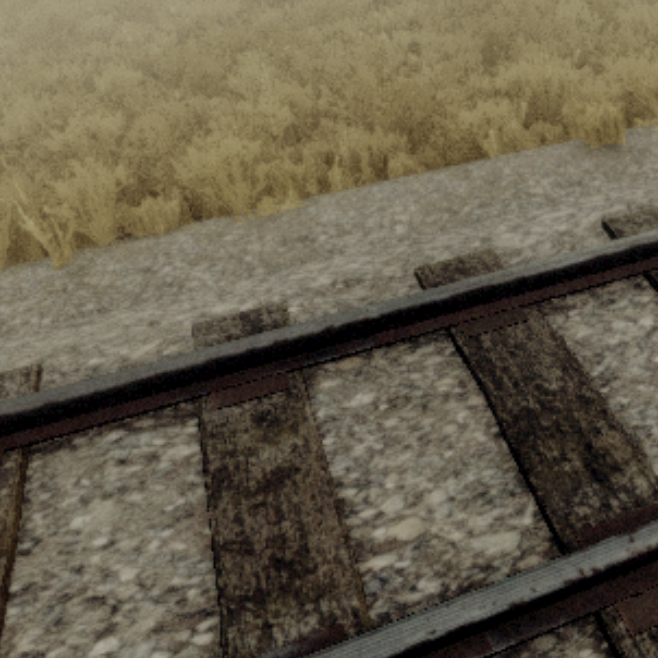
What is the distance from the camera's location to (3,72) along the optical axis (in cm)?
874

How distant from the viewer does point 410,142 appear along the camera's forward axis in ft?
21.3

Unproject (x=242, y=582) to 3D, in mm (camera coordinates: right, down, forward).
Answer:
(-270, 881, 2748)

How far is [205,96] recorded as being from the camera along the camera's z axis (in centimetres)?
722

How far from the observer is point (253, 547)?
2.84 metres

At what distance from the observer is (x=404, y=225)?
468 cm

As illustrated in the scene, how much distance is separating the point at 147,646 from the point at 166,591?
19 cm

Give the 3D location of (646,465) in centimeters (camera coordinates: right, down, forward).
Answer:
(129, 55, 274)

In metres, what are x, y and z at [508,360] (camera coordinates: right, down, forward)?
(0.88, 0.14, 3.30)

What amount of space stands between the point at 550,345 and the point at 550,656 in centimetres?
142

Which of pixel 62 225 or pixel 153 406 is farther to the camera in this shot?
pixel 62 225

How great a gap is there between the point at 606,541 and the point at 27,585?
2.13 m

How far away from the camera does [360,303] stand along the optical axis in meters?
3.89

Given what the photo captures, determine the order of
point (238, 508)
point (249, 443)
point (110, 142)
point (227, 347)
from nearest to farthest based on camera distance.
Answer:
point (238, 508), point (249, 443), point (227, 347), point (110, 142)

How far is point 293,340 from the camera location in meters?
3.43

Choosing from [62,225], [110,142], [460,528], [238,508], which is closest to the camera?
[460,528]

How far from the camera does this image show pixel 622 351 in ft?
10.8

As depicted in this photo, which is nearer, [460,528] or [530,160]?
[460,528]

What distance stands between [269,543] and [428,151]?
13.9 ft

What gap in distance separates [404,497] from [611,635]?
0.93m

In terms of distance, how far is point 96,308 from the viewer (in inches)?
178

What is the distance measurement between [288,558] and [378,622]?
1.33ft
